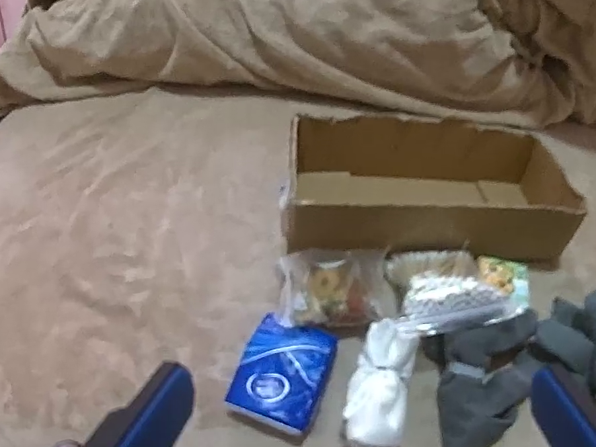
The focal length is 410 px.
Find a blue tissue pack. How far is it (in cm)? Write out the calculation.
Location: (287, 363)
Edge pixels: (241, 357), (323, 389)
Span in pixels = sqrt((323 - 241)^2 + (389 - 357)^2) = 88 px
Real span: about 5.8 cm
Distance from the camera = focal length * real span / span in pixels = 410 * 5.8 / 88 = 27.0 cm
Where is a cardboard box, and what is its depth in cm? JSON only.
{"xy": [378, 180], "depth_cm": 40.5}
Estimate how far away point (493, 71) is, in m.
0.501
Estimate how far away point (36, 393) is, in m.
0.226
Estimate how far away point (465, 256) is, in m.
0.321
